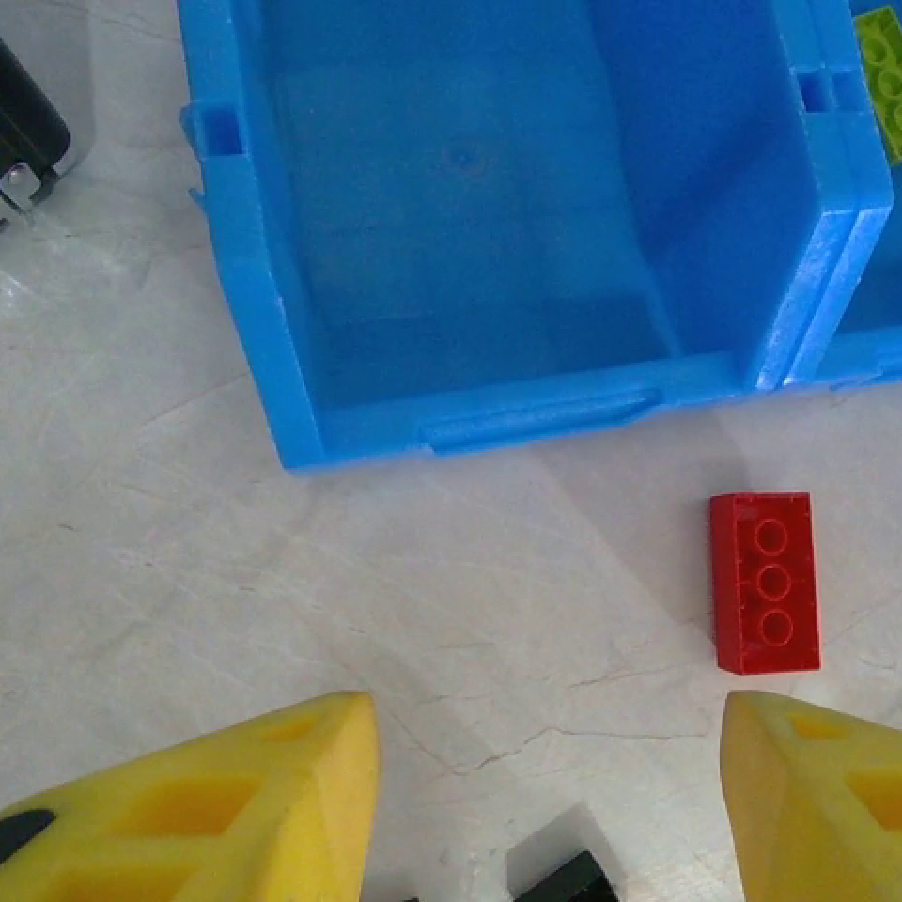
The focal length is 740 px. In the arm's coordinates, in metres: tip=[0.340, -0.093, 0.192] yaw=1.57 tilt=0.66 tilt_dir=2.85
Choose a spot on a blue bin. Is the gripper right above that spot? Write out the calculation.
Blue bin: at (515, 406)
Where the gripper would land: (437, 639)
Offset right in the picture ≈ 0.017 m
Offset up in the picture ≈ 0.071 m
Picture right, in the arm's axes = (cos(yaw), sin(yaw)) = (cos(1.57), sin(1.57)) = (0.001, 1.000)
Picture up, in the arm's axes = (-sin(yaw), cos(yaw)) = (-1.000, 0.001)
Move = offset right · picture right + offset up · picture up = 0.017 · (0.001, 1.000) + 0.071 · (-1.000, 0.001) = (-0.071, 0.017) m
Target = tip + move = (0.340, -0.093) + (-0.071, 0.017) = (0.269, -0.076) m
Length of the move = √((-0.071)² + 0.017²) = 0.073 m
Lined up (within 0.02 m)? 0.073 ≥ 0.02, so no
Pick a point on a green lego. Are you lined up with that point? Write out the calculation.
Green lego: at (901, 74)
Where the gripper would land: (437, 639)
Offset right in the picture ≈ 0.191 m
Offset up in the picture ≈ 0.235 m
Picture right, in the arm's axes = (cos(yaw), sin(yaw)) = (cos(1.57), sin(1.57)) = (0.001, 1.000)
Picture up, in the arm's axes = (-sin(yaw), cos(yaw)) = (-1.000, 0.001)
Move = offset right · picture right + offset up · picture up = 0.191 · (0.001, 1.000) + 0.235 · (-1.000, 0.001) = (-0.235, 0.191) m
Target = tip + move = (0.340, -0.093) + (-0.235, 0.191) = (0.105, 0.098) m
Length of the move = √((-0.235)² + 0.191²) = 0.303 m
Lined up (within 0.02 m)? 0.303 ≥ 0.02, so no
